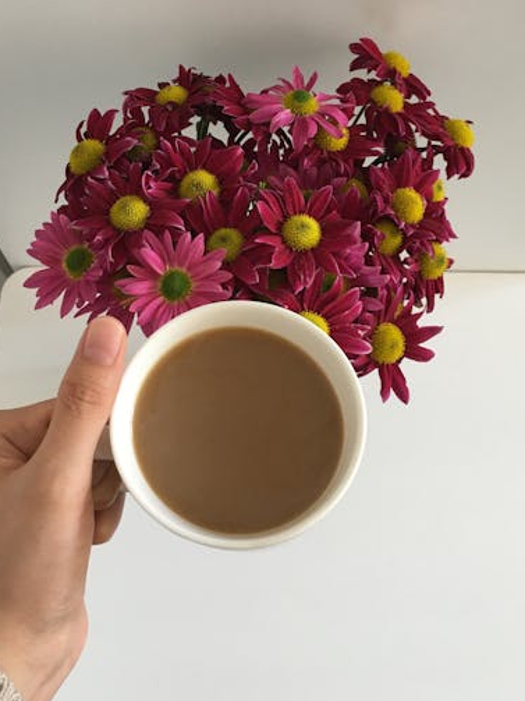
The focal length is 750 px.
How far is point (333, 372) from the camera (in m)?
0.377
